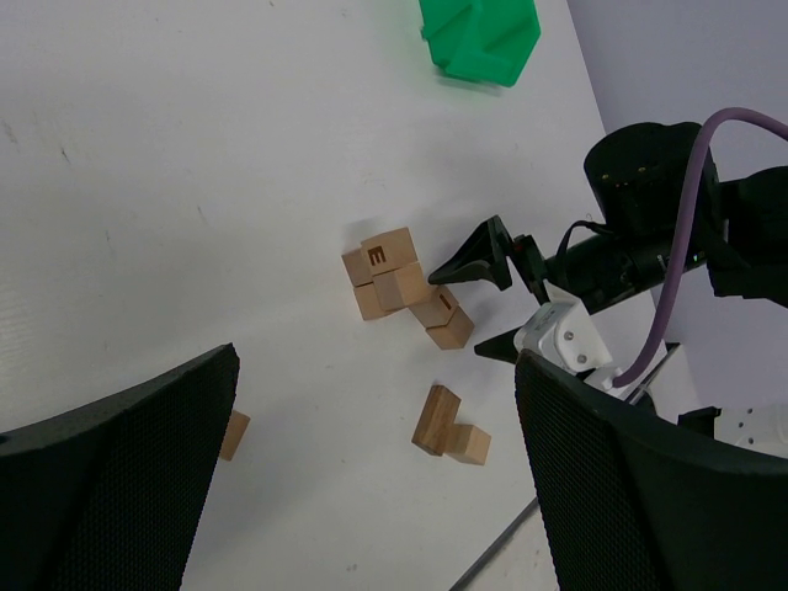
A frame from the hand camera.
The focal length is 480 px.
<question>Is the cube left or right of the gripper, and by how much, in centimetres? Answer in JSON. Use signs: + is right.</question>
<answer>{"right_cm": 7.5}</answer>
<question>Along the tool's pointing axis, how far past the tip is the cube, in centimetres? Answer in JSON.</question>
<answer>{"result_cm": 9.9}</answer>
